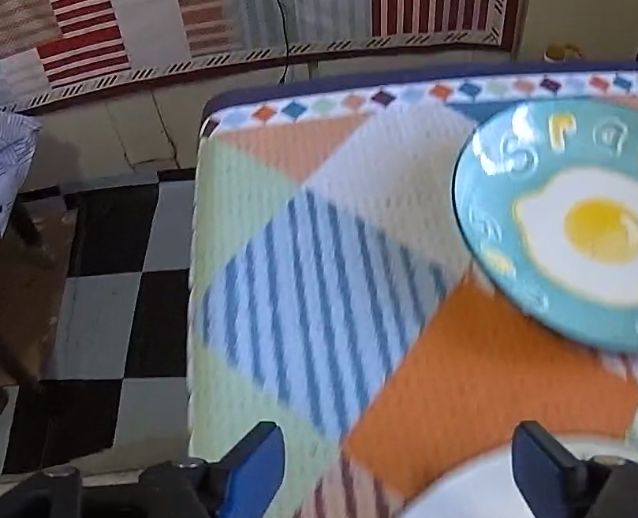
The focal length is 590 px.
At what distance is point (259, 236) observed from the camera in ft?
1.243

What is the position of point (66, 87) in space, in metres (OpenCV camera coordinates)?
(-0.584, -0.395, 1.223)

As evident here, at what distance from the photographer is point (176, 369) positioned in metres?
1.193

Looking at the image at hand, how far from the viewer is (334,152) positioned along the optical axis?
41.6 cm

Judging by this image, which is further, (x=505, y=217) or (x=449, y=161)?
(x=449, y=161)

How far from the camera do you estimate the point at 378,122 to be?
43.1 centimetres

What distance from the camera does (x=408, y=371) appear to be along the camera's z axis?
31.3cm

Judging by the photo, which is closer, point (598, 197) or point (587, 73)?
point (598, 197)

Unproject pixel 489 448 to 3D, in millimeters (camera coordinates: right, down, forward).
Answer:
(86, 97, 282)

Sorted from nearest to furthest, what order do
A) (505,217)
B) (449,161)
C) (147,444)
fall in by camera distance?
(505,217) < (449,161) < (147,444)

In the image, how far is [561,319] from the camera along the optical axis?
0.970ft

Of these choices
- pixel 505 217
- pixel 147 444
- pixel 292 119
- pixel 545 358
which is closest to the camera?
pixel 545 358

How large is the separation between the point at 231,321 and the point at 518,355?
166mm

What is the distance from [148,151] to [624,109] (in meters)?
1.242

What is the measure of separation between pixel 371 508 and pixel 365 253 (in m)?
0.156

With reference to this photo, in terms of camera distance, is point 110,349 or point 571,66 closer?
point 571,66

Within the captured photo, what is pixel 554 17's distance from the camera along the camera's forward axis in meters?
1.165

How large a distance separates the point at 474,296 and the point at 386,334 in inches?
2.27

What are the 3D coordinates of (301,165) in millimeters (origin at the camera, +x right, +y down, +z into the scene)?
(-13, -66, 412)

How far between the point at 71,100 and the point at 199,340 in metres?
1.129

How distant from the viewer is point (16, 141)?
108.6 centimetres

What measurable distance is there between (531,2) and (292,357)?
3.674 feet

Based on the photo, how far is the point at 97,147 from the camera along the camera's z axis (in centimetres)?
138.8
